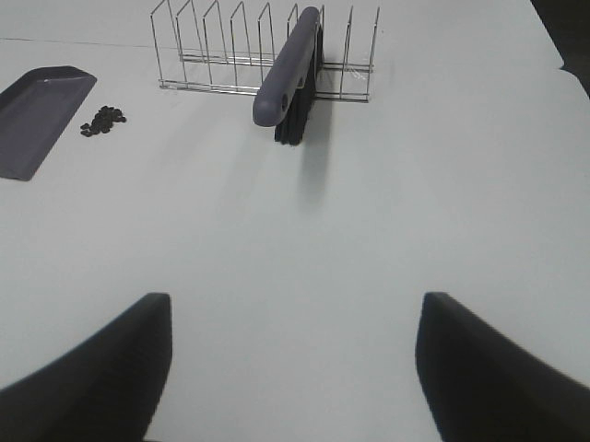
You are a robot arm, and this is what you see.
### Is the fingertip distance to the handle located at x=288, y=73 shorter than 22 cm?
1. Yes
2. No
2. No

